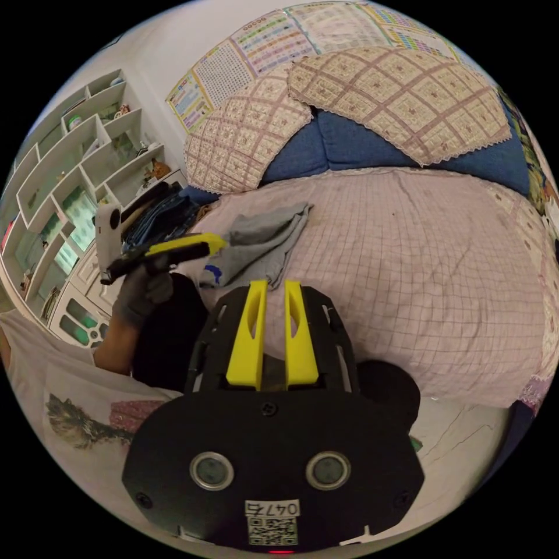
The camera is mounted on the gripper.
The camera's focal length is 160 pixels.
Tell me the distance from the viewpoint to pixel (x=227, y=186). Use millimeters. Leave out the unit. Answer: 1122
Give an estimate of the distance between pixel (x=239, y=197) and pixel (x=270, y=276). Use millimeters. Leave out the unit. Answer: 909
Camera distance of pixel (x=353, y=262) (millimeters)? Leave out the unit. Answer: 359
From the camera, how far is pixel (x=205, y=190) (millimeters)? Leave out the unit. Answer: 1243
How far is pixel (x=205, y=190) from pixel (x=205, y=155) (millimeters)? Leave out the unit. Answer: 315
